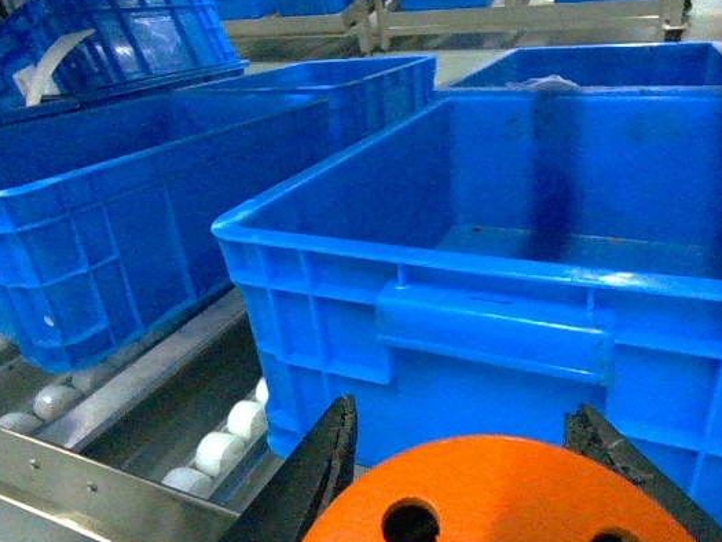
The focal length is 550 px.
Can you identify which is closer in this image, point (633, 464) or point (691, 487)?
point (633, 464)

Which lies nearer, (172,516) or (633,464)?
(633,464)

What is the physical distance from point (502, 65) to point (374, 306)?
79.8 centimetres

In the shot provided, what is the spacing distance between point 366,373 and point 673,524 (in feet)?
0.814

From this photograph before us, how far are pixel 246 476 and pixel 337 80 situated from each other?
943 millimetres

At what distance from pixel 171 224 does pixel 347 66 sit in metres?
0.719

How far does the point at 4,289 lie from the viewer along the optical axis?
0.486 meters

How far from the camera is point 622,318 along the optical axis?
22.7cm

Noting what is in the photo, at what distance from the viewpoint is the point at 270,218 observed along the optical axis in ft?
1.173

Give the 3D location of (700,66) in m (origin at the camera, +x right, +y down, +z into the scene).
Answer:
(0.577, -0.348, 0.896)

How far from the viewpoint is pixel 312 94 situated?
0.768 m

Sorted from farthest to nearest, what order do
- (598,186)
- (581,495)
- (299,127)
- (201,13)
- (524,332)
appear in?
(201,13) > (299,127) > (598,186) > (524,332) > (581,495)

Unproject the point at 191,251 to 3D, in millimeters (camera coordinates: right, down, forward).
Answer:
(-175, -21, 577)

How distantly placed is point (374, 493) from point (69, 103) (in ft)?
3.371

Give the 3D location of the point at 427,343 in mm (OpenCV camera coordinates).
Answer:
(32, 35, 260)

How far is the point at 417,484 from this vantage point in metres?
0.065

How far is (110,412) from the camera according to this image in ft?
1.384

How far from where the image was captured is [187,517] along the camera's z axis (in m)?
0.345

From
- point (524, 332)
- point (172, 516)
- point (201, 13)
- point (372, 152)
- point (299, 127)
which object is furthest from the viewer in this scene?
point (201, 13)

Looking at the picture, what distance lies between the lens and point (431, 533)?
0.203 feet

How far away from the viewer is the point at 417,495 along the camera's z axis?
0.210 feet

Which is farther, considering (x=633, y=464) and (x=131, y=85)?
(x=131, y=85)

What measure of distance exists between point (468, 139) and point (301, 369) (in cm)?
41.8
